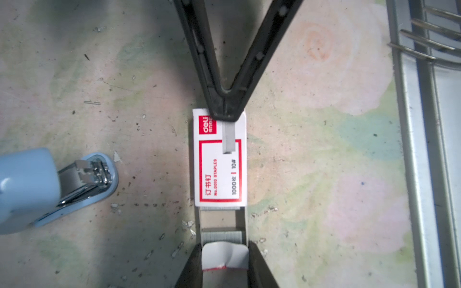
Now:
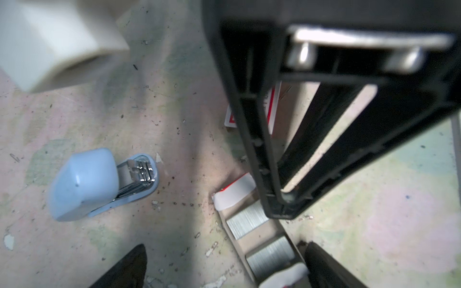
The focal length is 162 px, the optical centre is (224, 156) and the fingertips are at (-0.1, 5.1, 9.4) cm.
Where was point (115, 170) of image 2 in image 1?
[54, 173]
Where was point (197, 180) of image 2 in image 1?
[160, 178]
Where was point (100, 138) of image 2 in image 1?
[49, 137]
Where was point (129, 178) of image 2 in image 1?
[78, 181]
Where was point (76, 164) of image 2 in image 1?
[0, 167]
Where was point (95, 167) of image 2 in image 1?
[27, 171]
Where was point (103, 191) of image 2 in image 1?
[39, 197]
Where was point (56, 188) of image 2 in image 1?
out of view
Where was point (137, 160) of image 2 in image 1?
[91, 161]
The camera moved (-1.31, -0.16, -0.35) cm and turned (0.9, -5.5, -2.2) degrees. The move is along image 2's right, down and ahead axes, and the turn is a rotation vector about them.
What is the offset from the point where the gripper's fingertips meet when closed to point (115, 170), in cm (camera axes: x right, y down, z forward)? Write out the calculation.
Match in image 1: (54, 173)
Lens distortion: small
Without the rotation = (54, 173) rotated by (-0.9, 5.5, 2.2) degrees = (83, 168)
Disparity in x = 83 - 115 = -32 px
Pixels from centre = 83 - 224 = -141 px
Depth = (focal length · move right - pixels from centre · move ahead) / disparity = (162 · (-1.31) - (-141) · (-0.35)) / (-32) = (-212.22 - 49.35) / (-32) = -261.57 / (-32) = 8.2 cm
Right of the camera = (x - centre x) · depth / focal length = (115 - 224) · 8.2 / 162 = -5.5 cm
Down from the camera = (y - centre y) · depth / focal length = (170 - 156) · 8.2 / 162 = 0.7 cm
Offset = (right, down, depth) - fingertips = (-5.5, 0.7, 8.2) - (-0.1, 5.1, 9.4) = (-5.4, -4.4, -1.2) cm
Between the fingers? no
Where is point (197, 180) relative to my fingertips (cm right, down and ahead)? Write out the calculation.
Match in image 1: (160, 178)
Lens distortion: small
Without the rotation = (160, 178) rotated by (-0.9, 5.5, 2.2) degrees = (176, 178)
Disparity in x = 176 - 197 = -21 px
Pixels from centre = 176 - 224 = -48 px
Depth = (focal length · move right - pixels from centre · move ahead) / disparity = (162 · (-1.31) - (-48) · (-0.35)) / (-21) = (-212.22 - 16.8) / (-21) = -229.02 / (-21) = 10.9 cm
Right of the camera = (x - centre x) · depth / focal length = (197 - 224) · 10.9 / 162 = -1.8 cm
Down from the camera = (y - centre y) · depth / focal length = (180 - 156) · 10.9 / 162 = 1.6 cm
Offset = (right, down, depth) - fingertips = (-1.8, 1.6, 10.9) - (-0.1, 5.1, 9.4) = (-1.7, -3.5, 1.5) cm
Between the fingers? no
